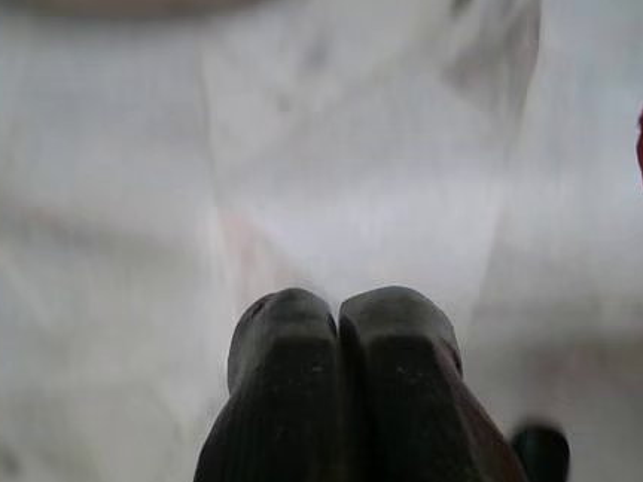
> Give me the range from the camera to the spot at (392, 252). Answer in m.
0.666
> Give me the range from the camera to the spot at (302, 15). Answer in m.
0.748
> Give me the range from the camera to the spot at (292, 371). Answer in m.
0.066
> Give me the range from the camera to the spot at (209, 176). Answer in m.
0.668
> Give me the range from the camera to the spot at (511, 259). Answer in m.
0.680
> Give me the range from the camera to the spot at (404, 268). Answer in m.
0.663
